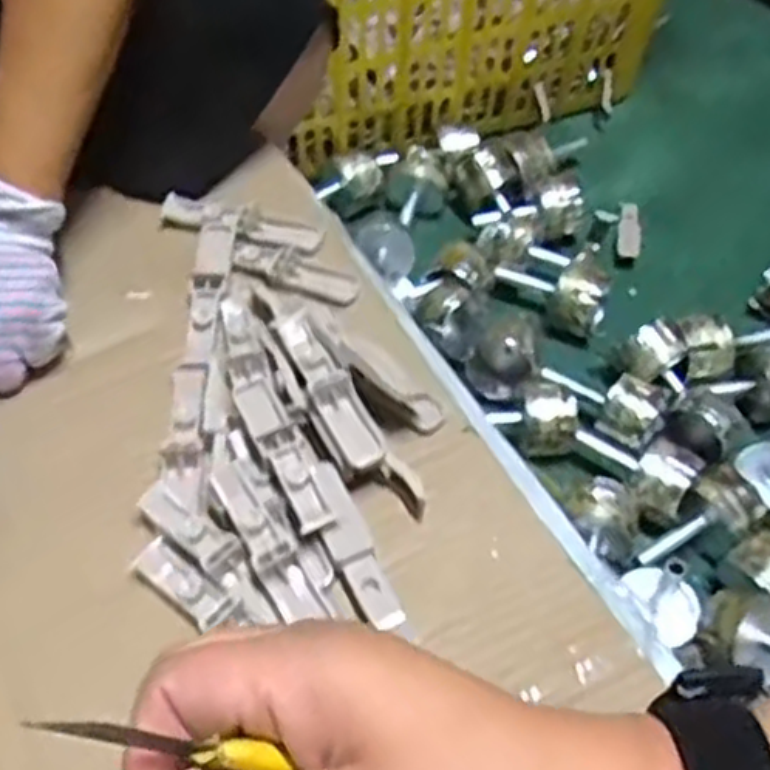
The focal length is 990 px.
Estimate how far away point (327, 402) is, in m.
0.50
